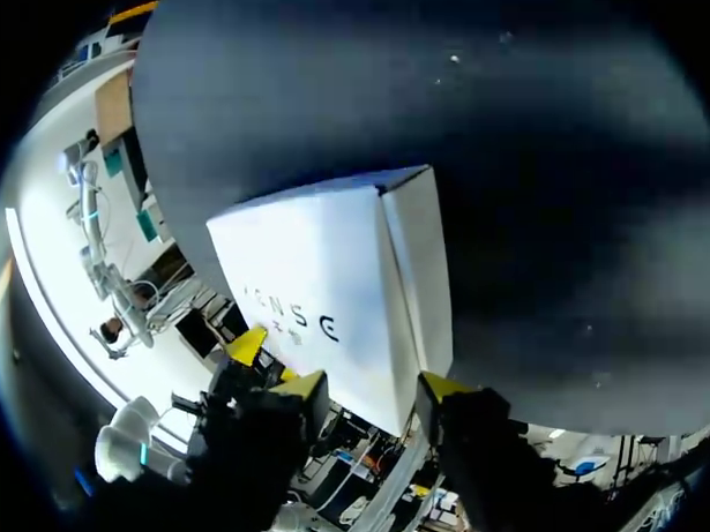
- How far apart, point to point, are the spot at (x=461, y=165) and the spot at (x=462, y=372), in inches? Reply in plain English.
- The distance from the spot at (x=461, y=165) to the spot at (x=462, y=372) is 6.1 inches.
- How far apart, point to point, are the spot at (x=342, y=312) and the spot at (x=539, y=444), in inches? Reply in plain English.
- The distance from the spot at (x=342, y=312) to the spot at (x=539, y=444) is 107.4 inches.
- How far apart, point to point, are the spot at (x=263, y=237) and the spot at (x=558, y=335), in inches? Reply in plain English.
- The distance from the spot at (x=263, y=237) to the spot at (x=558, y=335) is 7.1 inches.
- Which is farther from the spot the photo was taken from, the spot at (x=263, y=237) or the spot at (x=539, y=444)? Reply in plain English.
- Measured from the camera, the farther of the spot at (x=263, y=237) and the spot at (x=539, y=444) is the spot at (x=539, y=444).
